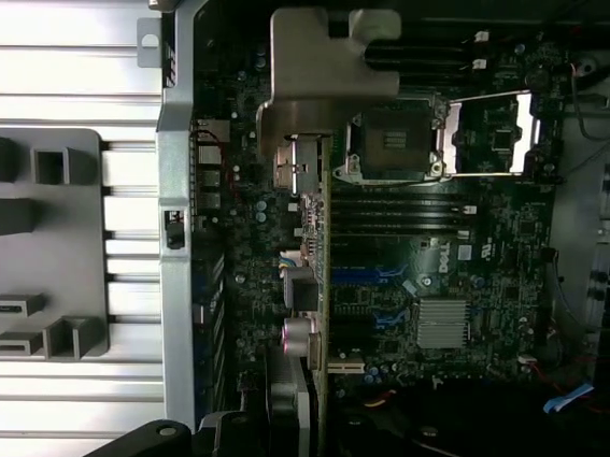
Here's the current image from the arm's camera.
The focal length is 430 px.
Q: What's the overall length of the open CPU socket at (481,136)? Answer in cm. No need to be exact. Spell it out.
A: fourteen centimetres
Q: Calculate the distance from the open CPU socket at (481,136) to the motherboard at (459,262). Answer in cm. No need to be exact. Spell it out.
A: eleven centimetres
Q: How far should the jaws open to grab the open CPU socket at (481,136)? Answer in cm. No need to be exact. Spell it out.
A: seven centimetres
Q: Give me the range from the camera to the small finned heatsink at (442,322). Answer in cm. No need to be exact. Spell it out.
A: thirty-eight centimetres
